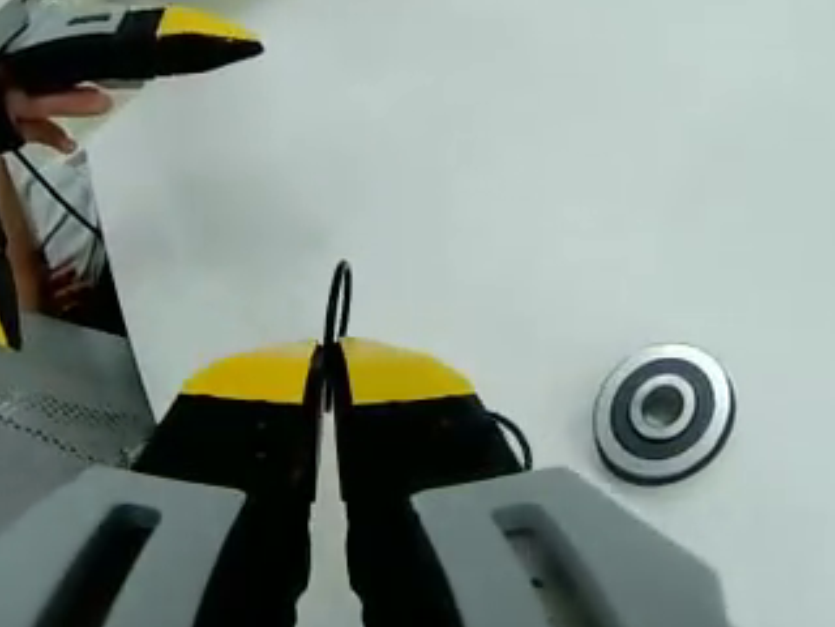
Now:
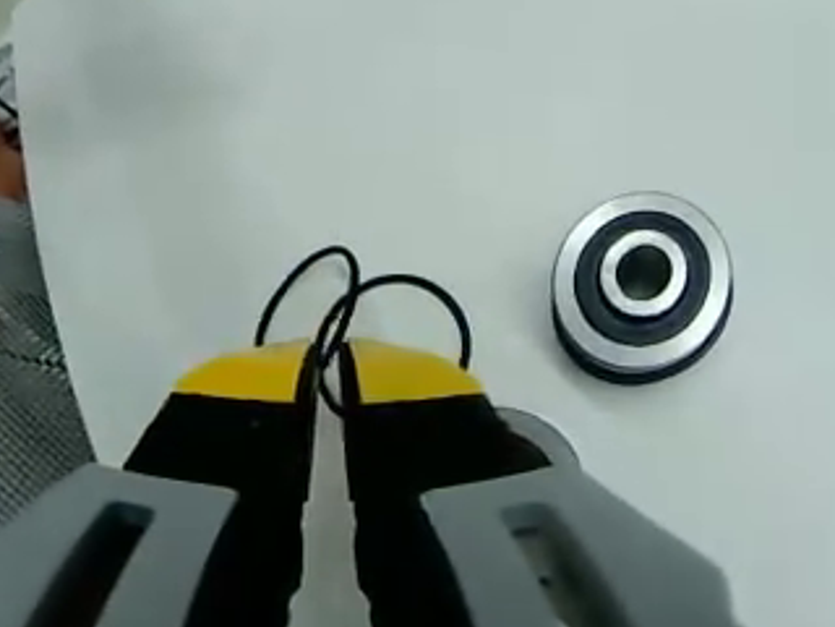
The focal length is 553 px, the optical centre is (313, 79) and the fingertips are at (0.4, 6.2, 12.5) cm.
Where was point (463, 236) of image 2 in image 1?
[516, 357]
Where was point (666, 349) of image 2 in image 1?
[682, 459]
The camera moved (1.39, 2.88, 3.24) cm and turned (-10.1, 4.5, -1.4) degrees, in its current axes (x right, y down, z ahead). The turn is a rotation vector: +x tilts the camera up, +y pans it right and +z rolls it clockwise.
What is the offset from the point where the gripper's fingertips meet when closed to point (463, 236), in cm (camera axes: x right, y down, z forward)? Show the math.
In image 1: (516, 357)
Lens distortion: too large to triangulate
Depth by eye ≈ 14.3 cm
Right of the camera ≈ 4.1 cm
Down from the camera ≈ 4.3 cm
From the fingertips = (right, down, depth) − fingertips = (4.1, 4.3, 14.3) − (0.4, 6.2, 12.5) = (3.7, -1.9, 1.8) cm
Would the fingertips close on that exact spot? no
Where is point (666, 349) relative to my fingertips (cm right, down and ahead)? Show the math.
In image 1: (682, 459)
Lens distortion: too large to triangulate
Depth by eye ≈ 8.5 cm
Right of the camera ≈ 7.1 cm
Down from the camera ≈ 5.4 cm
From the fingertips = (right, down, depth) − fingertips = (7.1, 5.4, 8.5) − (0.4, 6.2, 12.5) = (6.7, -0.8, -4.0) cm
Would the fingertips close on that exact spot? no
